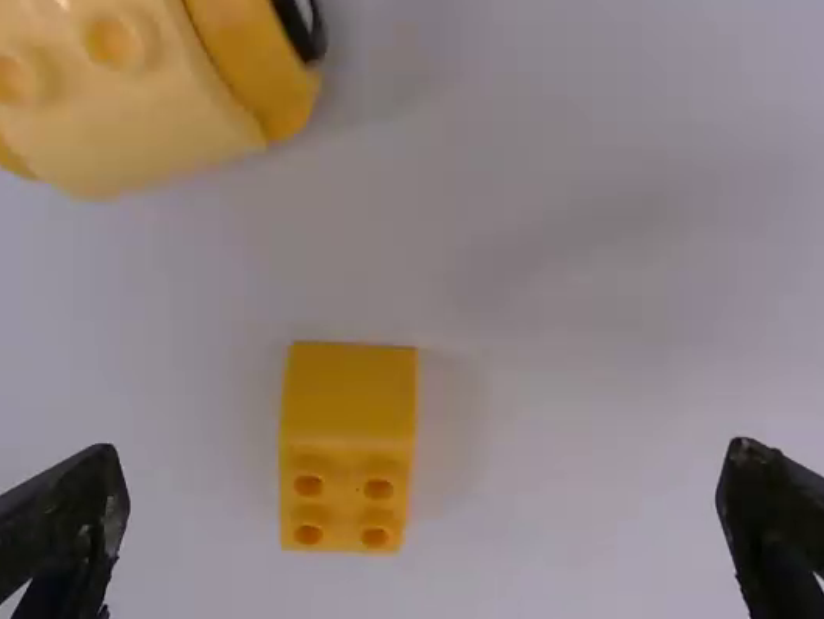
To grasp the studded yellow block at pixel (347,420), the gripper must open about 3.0 centimeters.
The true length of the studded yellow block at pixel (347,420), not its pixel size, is 5.3 centimeters.
